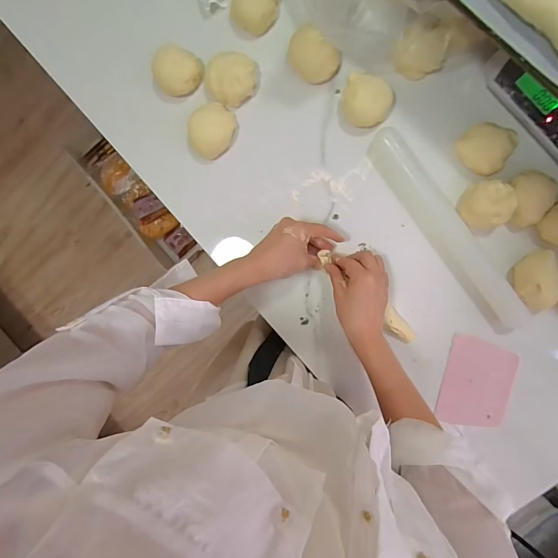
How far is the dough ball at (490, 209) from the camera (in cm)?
48.1
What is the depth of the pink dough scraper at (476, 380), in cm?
52.0
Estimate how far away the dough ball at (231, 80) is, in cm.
50.9
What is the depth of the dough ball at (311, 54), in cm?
49.0
